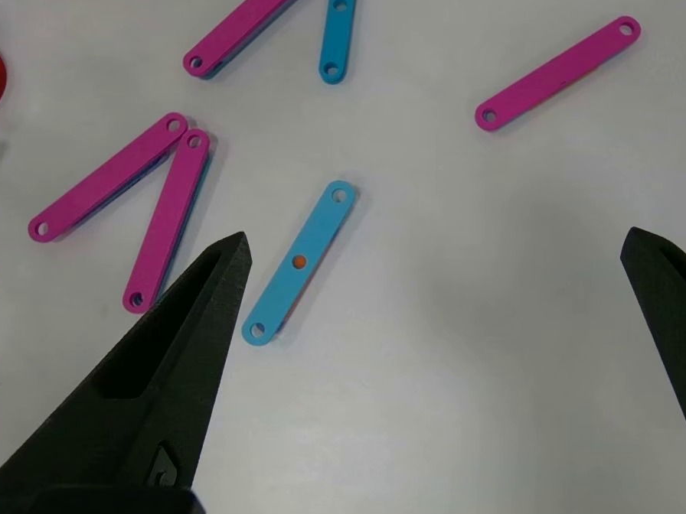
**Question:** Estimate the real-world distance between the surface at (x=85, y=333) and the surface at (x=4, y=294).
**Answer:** Looks like 6.6cm.

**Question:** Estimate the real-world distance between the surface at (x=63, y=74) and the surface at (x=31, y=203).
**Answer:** Looks like 9.9cm.

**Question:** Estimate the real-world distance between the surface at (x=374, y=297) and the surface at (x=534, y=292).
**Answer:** Looks like 10.3cm.

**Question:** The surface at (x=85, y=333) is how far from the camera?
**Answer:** I'd say 35.2cm.

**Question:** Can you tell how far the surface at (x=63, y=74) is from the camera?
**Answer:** I'd estimate 39.2cm.

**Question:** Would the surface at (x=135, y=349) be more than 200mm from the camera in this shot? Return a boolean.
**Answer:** false

